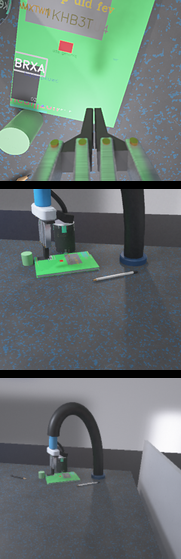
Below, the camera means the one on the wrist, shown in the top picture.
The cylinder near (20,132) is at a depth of 13.9 centimetres.
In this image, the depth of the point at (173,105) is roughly 16.4 centimetres.
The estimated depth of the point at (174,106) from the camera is 16.4 centimetres.
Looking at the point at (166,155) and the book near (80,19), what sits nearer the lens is the book near (80,19).
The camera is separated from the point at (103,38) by 12.3 centimetres.
